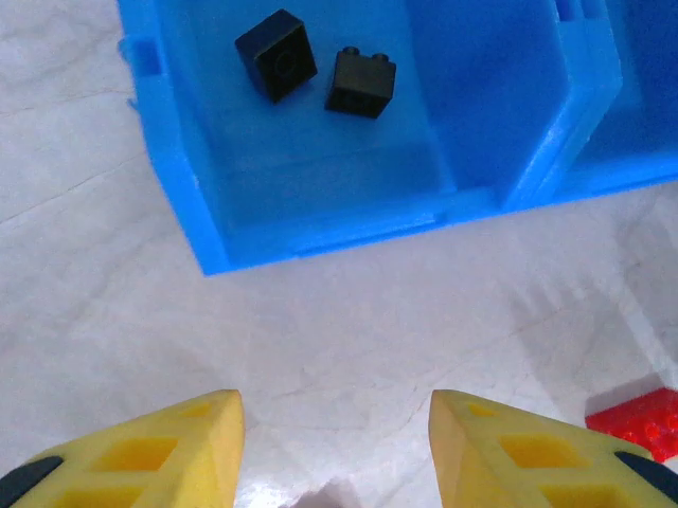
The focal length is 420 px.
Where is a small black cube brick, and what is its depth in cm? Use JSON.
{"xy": [277, 53], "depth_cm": 20.6}
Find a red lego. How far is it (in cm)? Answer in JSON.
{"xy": [646, 420], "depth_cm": 24.7}
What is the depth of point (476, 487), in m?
0.065
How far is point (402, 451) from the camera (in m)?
0.244
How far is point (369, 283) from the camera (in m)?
0.245
